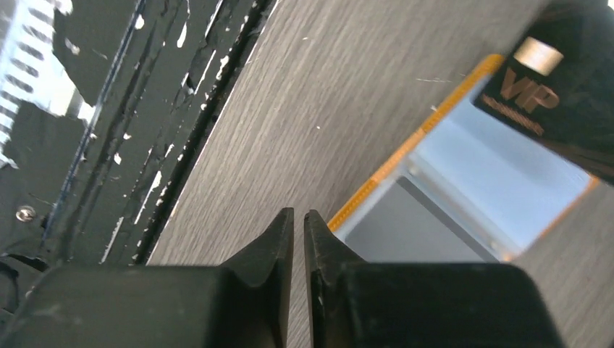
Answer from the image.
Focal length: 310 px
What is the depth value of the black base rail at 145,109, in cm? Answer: About 19.6 centimeters
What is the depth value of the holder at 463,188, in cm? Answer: About 19.0 centimeters
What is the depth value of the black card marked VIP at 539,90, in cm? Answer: About 11.7 centimeters
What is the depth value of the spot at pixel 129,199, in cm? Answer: About 20.7 centimeters
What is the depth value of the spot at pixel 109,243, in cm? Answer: About 21.3 centimeters
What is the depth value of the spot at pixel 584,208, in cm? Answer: About 19.6 centimeters
